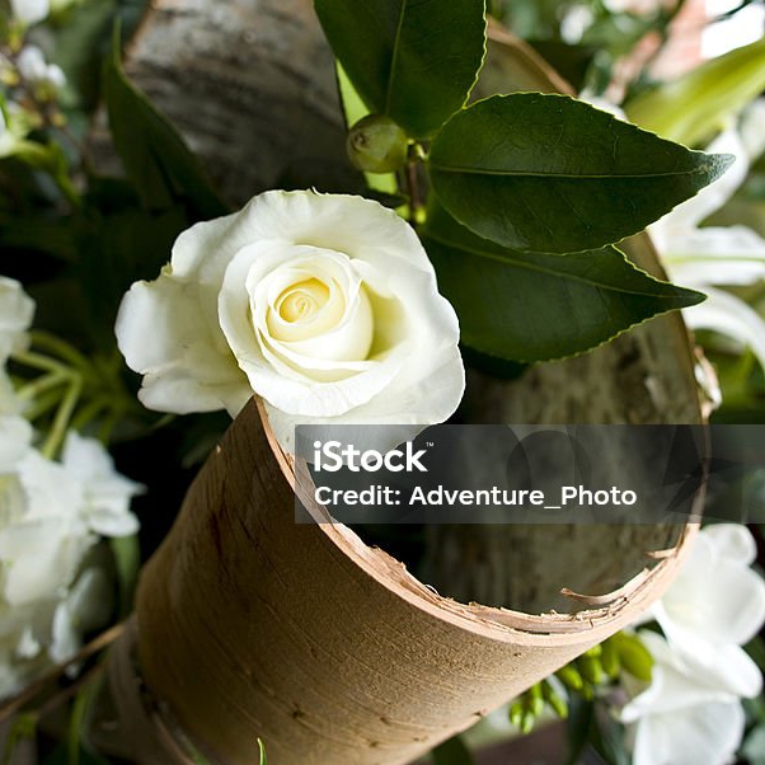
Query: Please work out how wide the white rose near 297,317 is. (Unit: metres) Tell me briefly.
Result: Something like 0.069 m.
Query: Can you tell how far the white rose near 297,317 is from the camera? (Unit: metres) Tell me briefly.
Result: 0.304 m or so.
